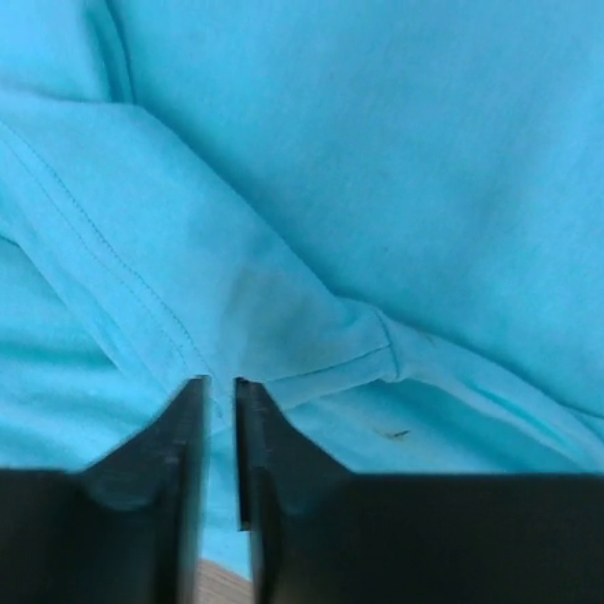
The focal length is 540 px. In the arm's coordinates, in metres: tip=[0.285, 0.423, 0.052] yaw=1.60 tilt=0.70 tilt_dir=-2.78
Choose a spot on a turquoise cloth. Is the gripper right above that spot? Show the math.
Turquoise cloth: at (386, 212)
Spot straight below the gripper: (234, 378)
Error right in the picture ≈ 0.040 m
Error up in the picture ≈ 0.050 m
Picture right, in the arm's axes = (cos(yaw), sin(yaw)) = (cos(1.60), sin(1.60)) = (-0.029, 1.000)
Picture up, in the arm's axes = (-sin(yaw), cos(yaw)) = (-1.000, -0.029)
Move = error right * picture right + error up * picture up = 0.040 * (-0.029, 1.000) + 0.050 * (-1.000, -0.029) = (-0.051, 0.039) m
New position = tip + move = (0.285, 0.423) + (-0.051, 0.039) = (0.234, 0.462) m
Length of the move = sqrt((-0.051)^2 + 0.039^2) = 0.064 m
Lined up (within 0.02 m)? 0.064 >= 0.02, so no
